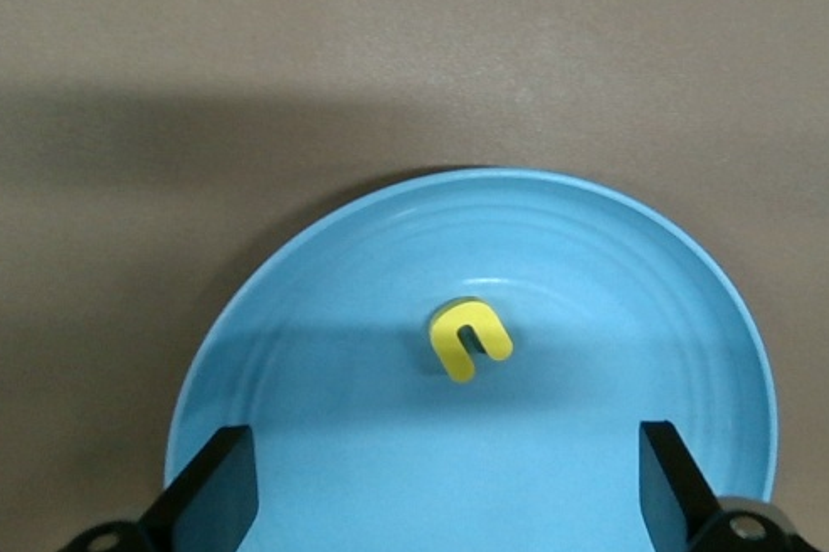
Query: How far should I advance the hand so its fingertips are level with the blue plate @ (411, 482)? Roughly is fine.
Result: 2 in
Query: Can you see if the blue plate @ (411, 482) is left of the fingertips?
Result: yes
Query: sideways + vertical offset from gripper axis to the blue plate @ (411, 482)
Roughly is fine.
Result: left 1 in, down 2 in
